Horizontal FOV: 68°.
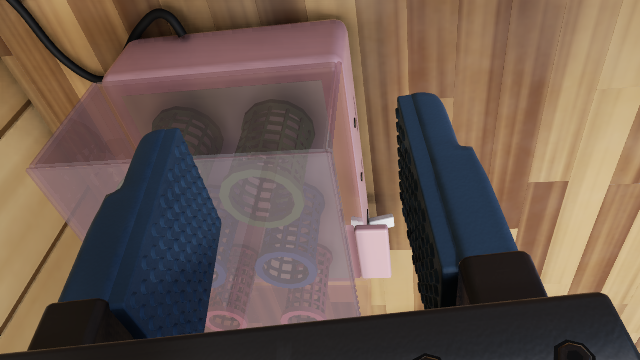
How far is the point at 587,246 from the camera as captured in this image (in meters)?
0.43

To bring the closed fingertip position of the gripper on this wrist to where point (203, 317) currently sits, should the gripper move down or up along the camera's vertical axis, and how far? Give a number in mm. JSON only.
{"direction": "down", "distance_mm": 39}

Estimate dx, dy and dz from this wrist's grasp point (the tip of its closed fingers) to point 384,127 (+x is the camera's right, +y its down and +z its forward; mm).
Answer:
(54, -36, 226)

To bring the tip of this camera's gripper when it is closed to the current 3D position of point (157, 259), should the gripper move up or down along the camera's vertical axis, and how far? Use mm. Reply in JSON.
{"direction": "down", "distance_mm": 20}

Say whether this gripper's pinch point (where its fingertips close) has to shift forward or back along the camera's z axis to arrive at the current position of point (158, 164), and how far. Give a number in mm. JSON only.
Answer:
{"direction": "back", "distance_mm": 21}

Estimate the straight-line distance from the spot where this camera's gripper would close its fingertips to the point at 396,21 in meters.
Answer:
0.20

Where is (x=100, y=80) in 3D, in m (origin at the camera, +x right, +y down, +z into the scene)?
(-0.159, -0.072, 0.343)

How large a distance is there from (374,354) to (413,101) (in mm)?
66

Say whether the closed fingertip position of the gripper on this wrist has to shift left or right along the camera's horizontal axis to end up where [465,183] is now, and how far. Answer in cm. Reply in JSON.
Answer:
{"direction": "right", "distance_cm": 3.3}

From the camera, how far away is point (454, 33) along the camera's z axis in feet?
0.98

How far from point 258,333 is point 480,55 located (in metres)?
0.29

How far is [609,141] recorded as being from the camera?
1.142 ft

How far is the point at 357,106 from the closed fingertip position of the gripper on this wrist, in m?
0.22

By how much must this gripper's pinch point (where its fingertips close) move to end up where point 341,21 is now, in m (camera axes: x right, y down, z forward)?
(0.019, -0.095, 0.165)

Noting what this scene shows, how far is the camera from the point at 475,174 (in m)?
0.09

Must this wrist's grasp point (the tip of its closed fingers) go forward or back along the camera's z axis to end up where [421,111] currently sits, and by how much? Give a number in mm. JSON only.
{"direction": "back", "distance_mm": 23}

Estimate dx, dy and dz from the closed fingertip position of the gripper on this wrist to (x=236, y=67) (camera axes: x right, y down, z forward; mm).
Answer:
(-42, -61, 141)

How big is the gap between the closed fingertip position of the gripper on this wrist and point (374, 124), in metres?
0.23

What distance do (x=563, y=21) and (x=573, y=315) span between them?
0.913 ft

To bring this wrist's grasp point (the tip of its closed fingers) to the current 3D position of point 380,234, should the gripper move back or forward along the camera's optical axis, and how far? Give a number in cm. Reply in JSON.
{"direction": "forward", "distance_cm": 14.9}
